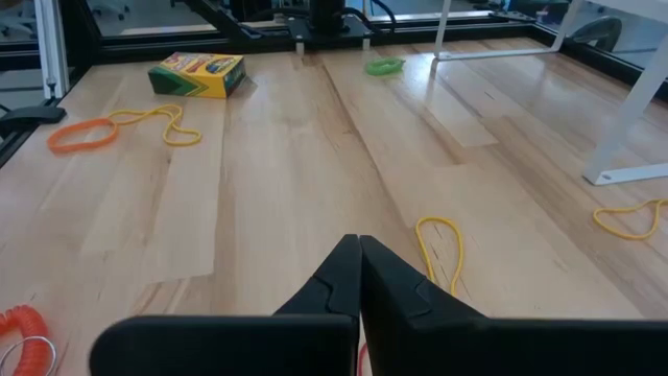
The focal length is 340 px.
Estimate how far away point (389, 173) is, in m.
0.300
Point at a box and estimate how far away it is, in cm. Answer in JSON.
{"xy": [191, 74], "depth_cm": 40.0}
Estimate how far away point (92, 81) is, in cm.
44.8
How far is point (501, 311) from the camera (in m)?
0.199
